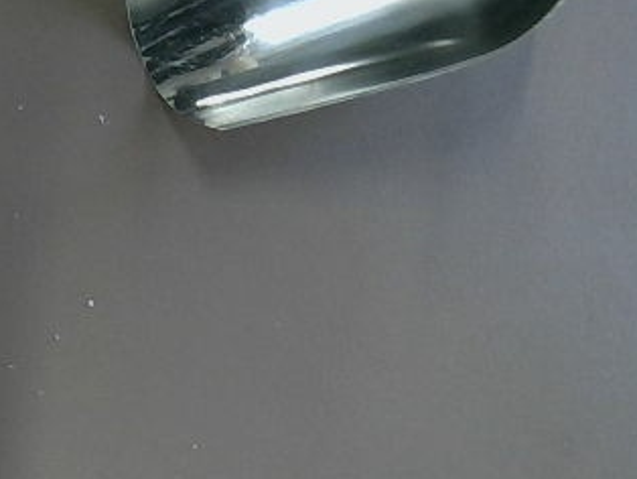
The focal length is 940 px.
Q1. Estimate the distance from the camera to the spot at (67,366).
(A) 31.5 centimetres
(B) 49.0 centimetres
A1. (A)

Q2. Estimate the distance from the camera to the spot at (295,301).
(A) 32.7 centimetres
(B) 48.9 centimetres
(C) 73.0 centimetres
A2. (A)

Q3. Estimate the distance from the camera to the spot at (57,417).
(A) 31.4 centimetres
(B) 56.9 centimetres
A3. (A)

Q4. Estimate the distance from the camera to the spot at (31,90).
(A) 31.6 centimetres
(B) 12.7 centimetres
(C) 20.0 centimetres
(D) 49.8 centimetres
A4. (A)

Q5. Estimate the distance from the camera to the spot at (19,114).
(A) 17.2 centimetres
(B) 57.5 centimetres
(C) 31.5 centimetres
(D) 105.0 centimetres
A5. (C)

